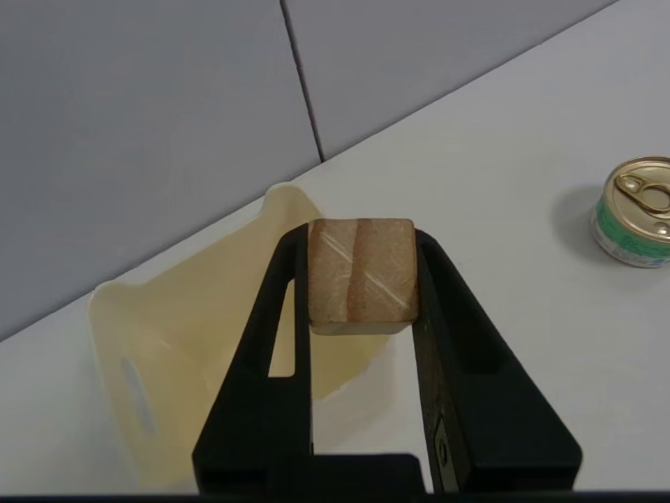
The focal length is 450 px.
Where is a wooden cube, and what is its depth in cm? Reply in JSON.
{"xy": [362, 272], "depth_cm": 11.2}
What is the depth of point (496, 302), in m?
0.304
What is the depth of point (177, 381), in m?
0.273
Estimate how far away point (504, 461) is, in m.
0.066
